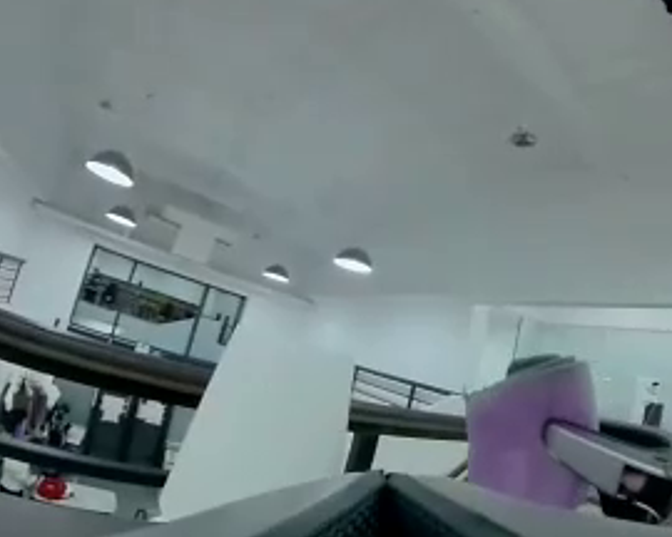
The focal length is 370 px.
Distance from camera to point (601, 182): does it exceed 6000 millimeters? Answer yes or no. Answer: No.
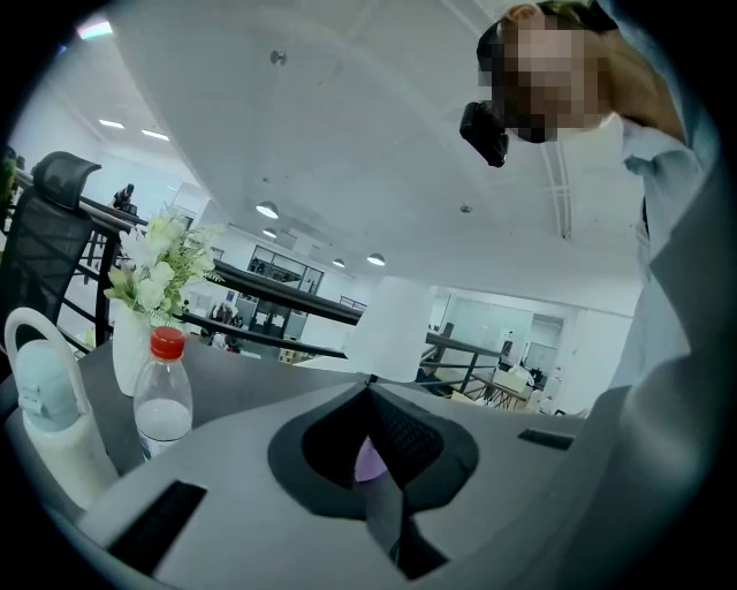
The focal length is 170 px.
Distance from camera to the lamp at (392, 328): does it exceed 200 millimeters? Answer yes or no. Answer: Yes.
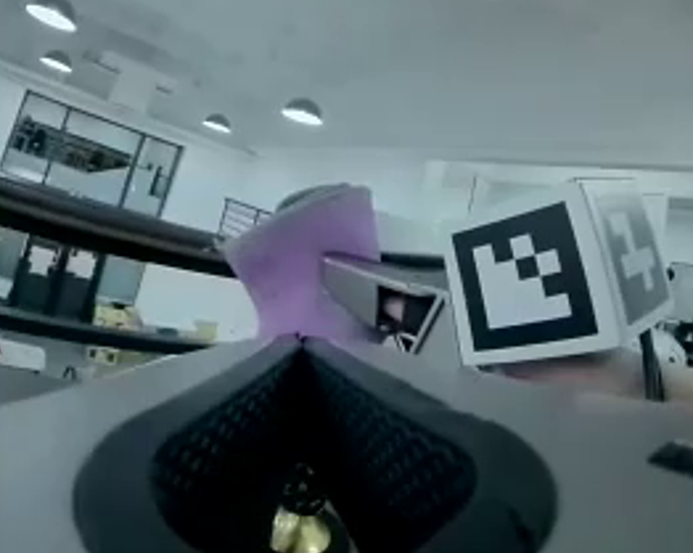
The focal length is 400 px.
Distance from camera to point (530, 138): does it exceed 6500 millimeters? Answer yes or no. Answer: No.
